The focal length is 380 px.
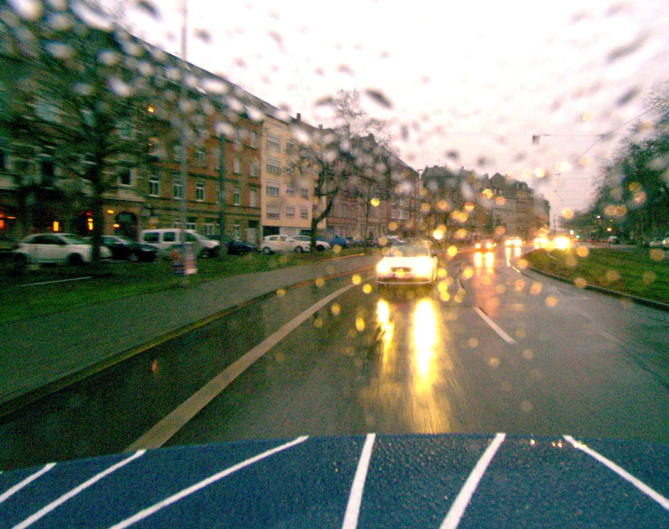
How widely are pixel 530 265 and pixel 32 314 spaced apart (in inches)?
728

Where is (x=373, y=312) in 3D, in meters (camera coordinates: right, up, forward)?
(0.95, -1.09, 8.84)

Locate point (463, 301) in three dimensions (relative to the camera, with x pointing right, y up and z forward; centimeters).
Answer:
(340, -95, 976)

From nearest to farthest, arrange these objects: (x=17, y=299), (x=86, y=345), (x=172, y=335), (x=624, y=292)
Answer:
(x=86, y=345) → (x=172, y=335) → (x=624, y=292) → (x=17, y=299)

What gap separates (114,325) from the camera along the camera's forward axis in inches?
299

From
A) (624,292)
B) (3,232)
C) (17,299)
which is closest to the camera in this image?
(624,292)

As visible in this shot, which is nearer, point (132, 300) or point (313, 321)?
point (313, 321)

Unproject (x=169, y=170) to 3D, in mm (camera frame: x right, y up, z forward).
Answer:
(-14128, 8302, 34750)

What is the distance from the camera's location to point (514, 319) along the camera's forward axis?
7450 mm

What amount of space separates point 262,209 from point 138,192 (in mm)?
14448

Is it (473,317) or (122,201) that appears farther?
(122,201)

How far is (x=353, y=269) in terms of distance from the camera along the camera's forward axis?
20621 millimetres

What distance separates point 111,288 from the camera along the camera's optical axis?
40.3 feet

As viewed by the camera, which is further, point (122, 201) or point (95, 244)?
point (122, 201)

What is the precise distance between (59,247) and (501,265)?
68.7ft

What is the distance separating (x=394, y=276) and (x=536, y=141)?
977cm

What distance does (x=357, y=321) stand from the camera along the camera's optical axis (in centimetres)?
799

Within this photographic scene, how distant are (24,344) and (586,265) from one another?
2048cm

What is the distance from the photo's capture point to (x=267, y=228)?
46.0 m

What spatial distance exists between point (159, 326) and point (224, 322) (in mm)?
1271

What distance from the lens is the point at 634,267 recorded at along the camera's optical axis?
16270 mm

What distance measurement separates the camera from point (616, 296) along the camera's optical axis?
8857 mm

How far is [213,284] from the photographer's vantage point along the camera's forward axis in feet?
42.9
